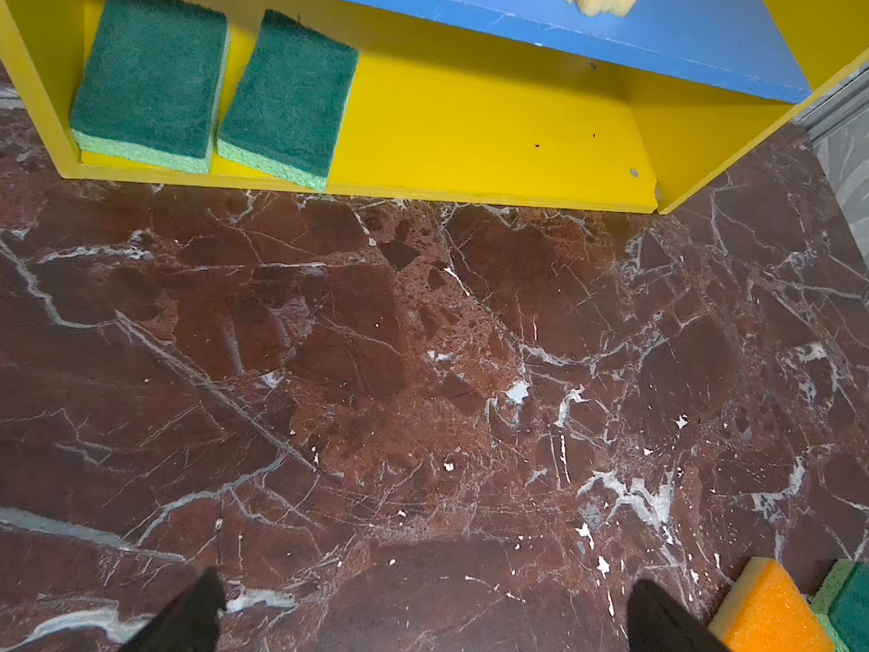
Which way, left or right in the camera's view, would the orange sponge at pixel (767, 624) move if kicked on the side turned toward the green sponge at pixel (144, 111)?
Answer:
right
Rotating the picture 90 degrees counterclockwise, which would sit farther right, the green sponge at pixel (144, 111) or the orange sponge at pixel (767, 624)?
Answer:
the orange sponge
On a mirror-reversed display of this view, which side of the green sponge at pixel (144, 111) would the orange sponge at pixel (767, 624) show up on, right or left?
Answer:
left
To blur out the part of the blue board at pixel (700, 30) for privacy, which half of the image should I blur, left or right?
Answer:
right
